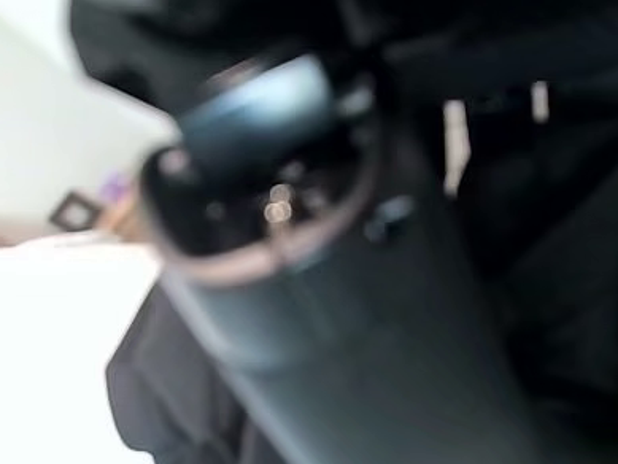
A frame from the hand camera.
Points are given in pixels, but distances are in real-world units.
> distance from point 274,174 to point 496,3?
approximately 3.6 cm
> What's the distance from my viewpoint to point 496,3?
approximately 5.8 cm
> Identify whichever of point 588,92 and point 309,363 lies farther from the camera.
point 588,92
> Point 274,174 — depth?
approximately 6.1 cm
